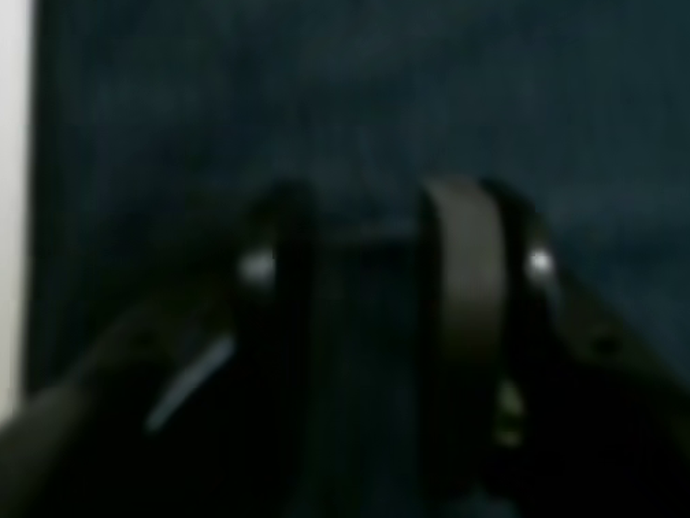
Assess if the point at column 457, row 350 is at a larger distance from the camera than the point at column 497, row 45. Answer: No
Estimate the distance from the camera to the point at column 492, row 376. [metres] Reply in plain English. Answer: I'd say 0.096 metres.
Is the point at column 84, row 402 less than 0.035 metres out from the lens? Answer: No
